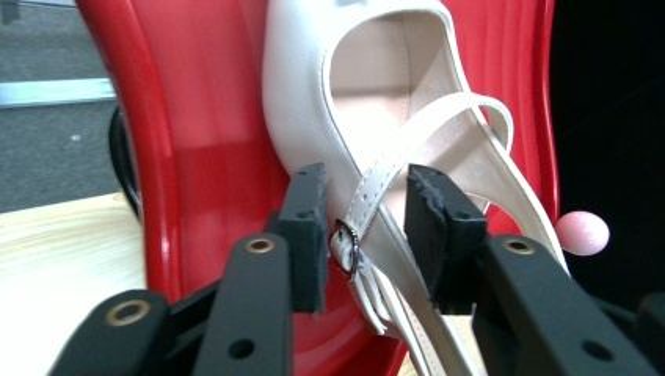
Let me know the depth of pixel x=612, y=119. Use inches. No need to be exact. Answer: Roughly 37 in.
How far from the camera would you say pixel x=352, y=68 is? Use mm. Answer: Looks like 165 mm.
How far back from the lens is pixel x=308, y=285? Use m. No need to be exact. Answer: Close to 0.08 m.
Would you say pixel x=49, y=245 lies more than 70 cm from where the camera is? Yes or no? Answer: No
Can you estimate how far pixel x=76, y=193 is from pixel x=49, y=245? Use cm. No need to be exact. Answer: ~77 cm
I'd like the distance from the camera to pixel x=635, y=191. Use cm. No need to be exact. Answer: Maybe 95 cm.
